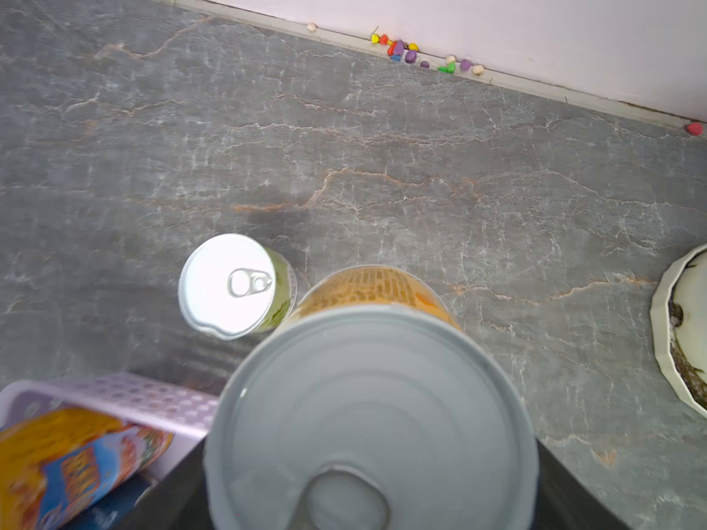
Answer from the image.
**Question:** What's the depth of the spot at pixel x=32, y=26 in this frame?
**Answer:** 34.9 cm.

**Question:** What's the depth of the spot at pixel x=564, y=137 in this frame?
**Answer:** 28.9 cm.

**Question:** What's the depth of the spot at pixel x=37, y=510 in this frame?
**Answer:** 16.9 cm.

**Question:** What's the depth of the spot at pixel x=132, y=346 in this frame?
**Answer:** 29.3 cm.

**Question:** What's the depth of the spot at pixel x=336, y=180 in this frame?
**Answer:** 30.0 cm.

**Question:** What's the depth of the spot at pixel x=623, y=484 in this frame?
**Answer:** 24.8 cm.

